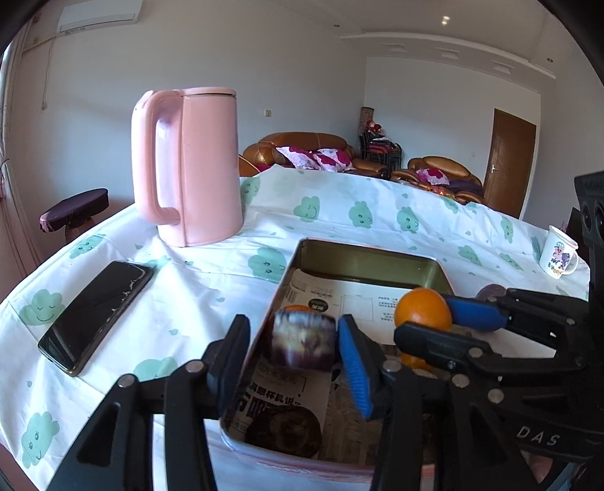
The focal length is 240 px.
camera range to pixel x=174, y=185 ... 0.26 m
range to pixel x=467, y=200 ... 2.79 m
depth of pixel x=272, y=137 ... 2.65 m
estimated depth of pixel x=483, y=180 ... 3.19 m
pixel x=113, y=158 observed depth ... 1.49 m
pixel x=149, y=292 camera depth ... 0.21 m
